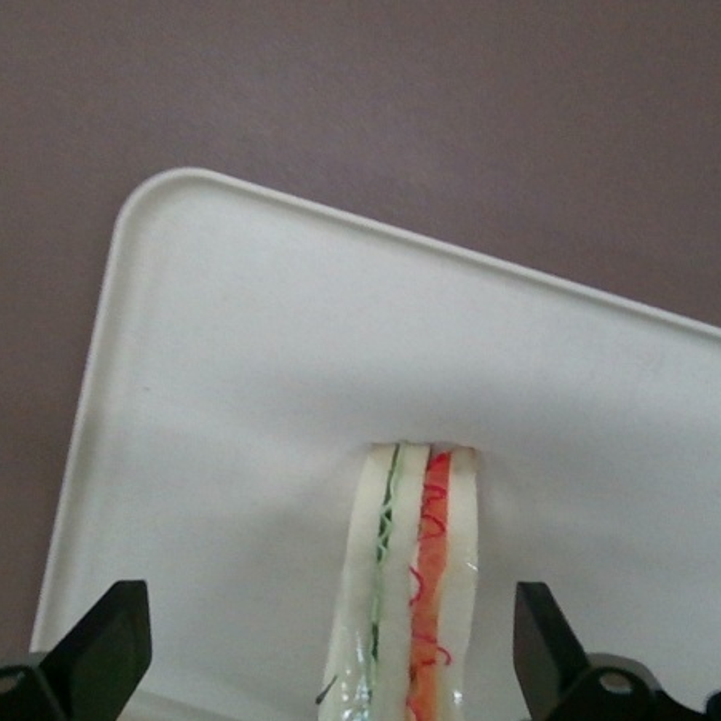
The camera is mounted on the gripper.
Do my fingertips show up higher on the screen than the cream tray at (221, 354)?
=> no
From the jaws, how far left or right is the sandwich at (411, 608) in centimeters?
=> right 2.2
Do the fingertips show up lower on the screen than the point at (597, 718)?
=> no
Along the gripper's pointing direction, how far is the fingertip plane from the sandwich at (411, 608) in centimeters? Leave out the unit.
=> 3.4
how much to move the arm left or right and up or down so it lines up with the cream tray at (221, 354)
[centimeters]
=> left 5.7 and up 5.1
